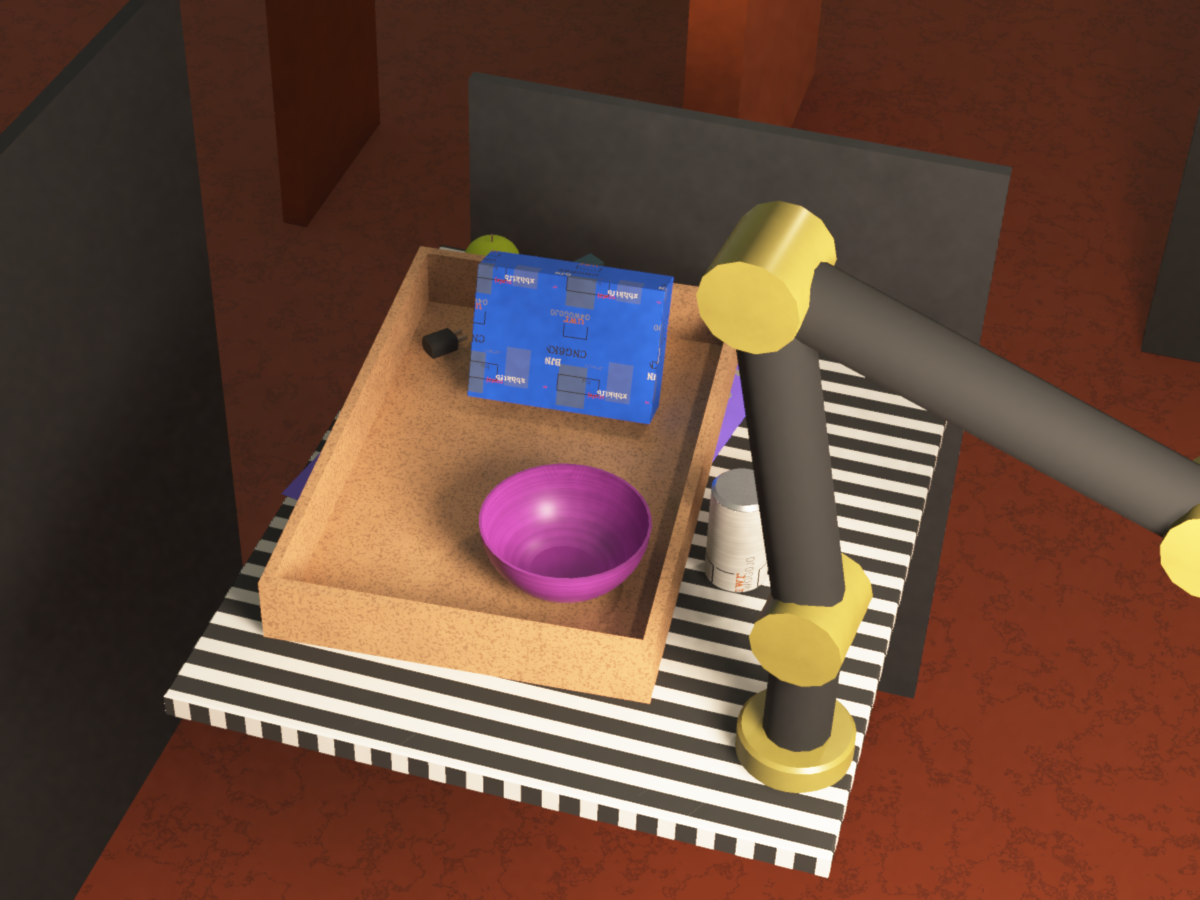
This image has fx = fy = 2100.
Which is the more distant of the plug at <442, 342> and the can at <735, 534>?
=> the plug
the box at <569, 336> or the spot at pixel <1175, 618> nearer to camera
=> the box at <569, 336>
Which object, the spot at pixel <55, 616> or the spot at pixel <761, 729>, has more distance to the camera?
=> the spot at pixel <55, 616>
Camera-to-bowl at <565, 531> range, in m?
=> approximately 2.25 meters
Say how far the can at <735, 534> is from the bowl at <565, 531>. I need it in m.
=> approximately 0.20 meters
